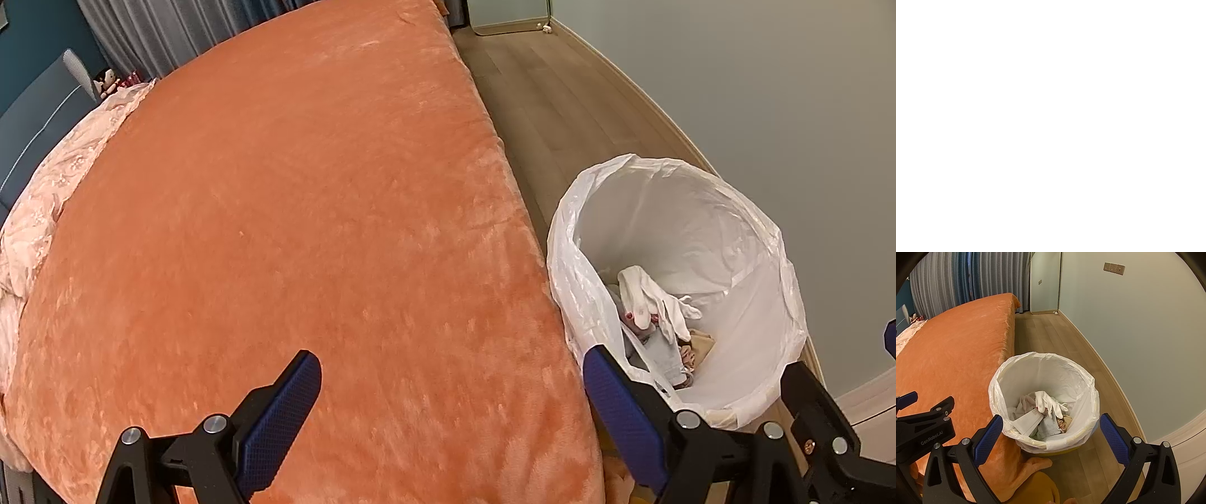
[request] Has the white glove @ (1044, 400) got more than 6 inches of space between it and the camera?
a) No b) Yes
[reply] b)
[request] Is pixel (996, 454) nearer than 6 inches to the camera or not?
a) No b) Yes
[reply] a)
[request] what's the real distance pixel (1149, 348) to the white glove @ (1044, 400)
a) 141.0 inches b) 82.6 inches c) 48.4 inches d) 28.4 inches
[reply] d)
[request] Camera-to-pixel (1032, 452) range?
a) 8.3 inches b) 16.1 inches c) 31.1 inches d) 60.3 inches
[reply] a)
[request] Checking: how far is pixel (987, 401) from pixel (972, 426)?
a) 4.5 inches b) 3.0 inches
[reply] b)
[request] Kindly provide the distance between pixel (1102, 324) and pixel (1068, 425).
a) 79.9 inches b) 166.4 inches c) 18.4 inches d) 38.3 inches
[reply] d)
